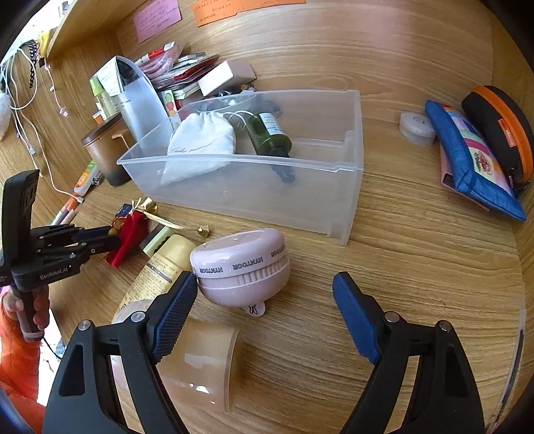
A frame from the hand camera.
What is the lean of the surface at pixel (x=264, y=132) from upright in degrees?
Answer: 68
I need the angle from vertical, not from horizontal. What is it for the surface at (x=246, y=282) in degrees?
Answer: 46
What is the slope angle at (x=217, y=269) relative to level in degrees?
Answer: 44
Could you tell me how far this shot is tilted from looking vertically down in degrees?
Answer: 41
